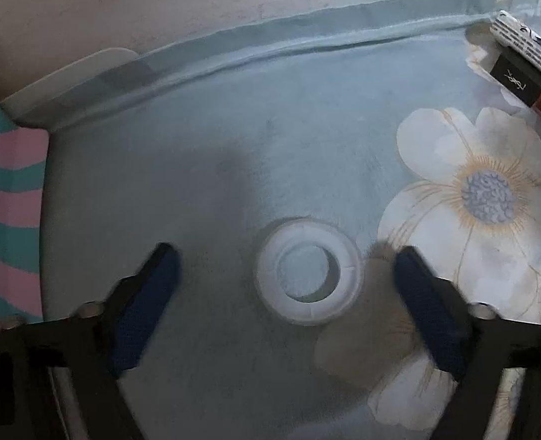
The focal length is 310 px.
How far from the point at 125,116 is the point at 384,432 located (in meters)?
0.205

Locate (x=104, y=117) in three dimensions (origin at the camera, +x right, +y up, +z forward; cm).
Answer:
(-10.0, 5.8, 15.8)

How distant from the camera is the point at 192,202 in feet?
0.452

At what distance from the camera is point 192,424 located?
0.105m

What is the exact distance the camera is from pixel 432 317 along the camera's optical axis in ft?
0.263

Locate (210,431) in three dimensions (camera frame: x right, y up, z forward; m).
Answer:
(-0.025, -0.088, 0.104)

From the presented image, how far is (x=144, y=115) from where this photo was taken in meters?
0.157

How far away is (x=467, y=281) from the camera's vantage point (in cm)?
11.1

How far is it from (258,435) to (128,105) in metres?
0.180

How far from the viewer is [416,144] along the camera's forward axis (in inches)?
5.39

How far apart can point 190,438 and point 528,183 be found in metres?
0.203

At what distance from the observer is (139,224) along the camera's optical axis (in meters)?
0.136

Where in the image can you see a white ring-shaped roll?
[309,271]

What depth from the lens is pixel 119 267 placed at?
0.129 meters
